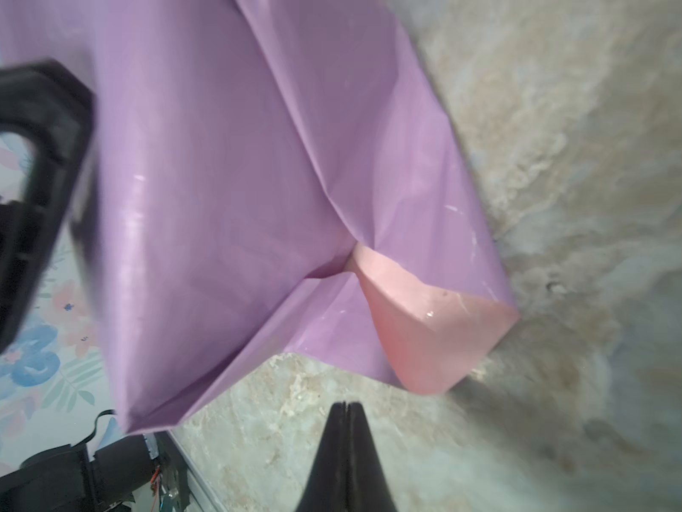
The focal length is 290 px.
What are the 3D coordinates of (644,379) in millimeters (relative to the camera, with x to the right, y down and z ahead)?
(72, 28, 66)

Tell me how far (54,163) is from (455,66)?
122mm

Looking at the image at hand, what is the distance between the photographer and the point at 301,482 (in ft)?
0.56

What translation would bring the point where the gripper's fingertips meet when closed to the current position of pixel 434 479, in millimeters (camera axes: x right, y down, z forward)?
(35, 30, 15)

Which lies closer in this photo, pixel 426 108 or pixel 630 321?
pixel 630 321

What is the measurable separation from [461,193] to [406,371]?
6.3 cm

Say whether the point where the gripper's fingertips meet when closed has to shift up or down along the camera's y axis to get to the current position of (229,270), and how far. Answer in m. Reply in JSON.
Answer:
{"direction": "up", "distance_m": 0.047}

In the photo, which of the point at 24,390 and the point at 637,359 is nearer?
the point at 637,359

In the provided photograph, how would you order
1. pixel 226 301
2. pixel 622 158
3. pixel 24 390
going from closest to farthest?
1. pixel 622 158
2. pixel 226 301
3. pixel 24 390

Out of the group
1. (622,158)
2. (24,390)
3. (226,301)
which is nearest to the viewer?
(622,158)

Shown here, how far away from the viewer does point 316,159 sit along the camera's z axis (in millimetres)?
77

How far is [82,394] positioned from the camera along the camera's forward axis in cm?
58.1

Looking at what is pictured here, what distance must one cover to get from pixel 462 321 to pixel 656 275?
0.05m

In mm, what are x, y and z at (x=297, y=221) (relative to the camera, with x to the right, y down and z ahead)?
(-13, -10, 88)

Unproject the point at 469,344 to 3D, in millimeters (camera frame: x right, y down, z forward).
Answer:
(42, 27, 93)

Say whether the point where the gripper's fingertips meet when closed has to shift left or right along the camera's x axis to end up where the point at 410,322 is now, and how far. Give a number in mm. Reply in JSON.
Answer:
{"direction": "right", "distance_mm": 25}

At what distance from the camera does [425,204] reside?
3.79 inches

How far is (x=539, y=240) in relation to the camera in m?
0.08

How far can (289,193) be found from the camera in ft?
0.27

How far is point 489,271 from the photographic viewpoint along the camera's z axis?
8.6cm

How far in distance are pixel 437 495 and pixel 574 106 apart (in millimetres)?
128

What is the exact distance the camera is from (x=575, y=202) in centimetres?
7.1

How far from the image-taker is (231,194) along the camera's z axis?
0.07m

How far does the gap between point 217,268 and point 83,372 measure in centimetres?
72.4

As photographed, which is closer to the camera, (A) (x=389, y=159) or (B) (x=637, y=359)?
(B) (x=637, y=359)

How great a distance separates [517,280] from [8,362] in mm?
774

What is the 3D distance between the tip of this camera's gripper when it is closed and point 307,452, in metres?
0.09
